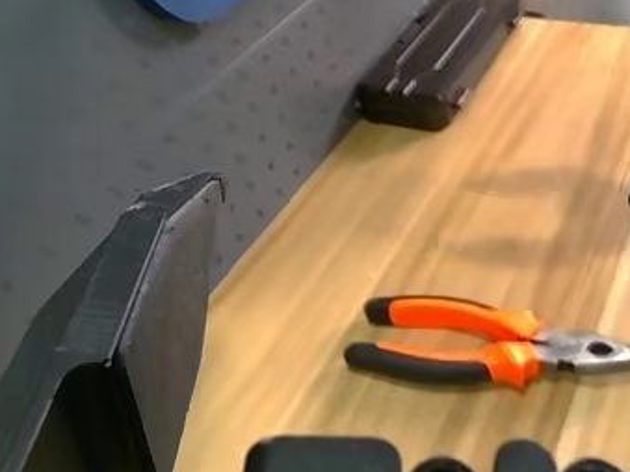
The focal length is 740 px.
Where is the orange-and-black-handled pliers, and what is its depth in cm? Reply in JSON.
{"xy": [525, 348], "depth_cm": 37.9}
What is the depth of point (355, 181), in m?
0.54
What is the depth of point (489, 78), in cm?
63.4
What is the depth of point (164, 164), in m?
0.42
